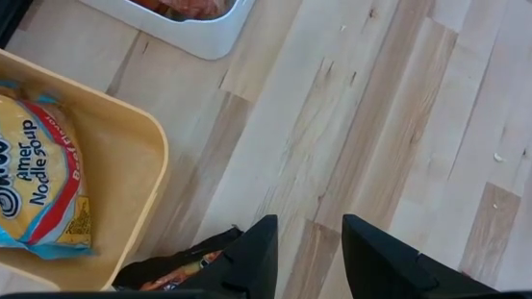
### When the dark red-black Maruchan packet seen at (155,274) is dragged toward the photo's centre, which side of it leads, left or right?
right

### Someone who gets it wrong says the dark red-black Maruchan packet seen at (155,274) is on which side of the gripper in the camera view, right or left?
right

